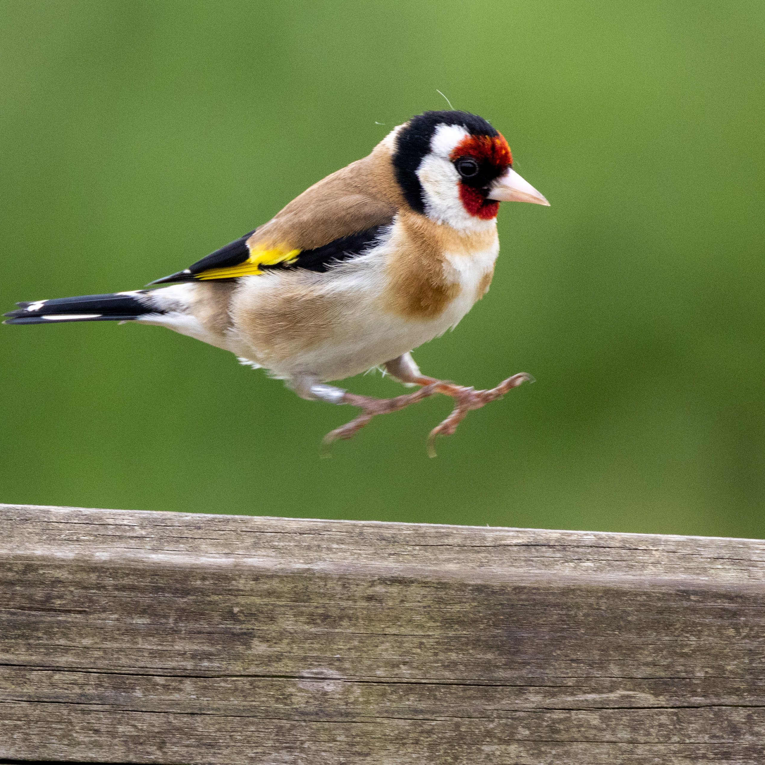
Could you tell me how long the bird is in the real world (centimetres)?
12.3 cm.
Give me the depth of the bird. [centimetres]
39.0 cm.
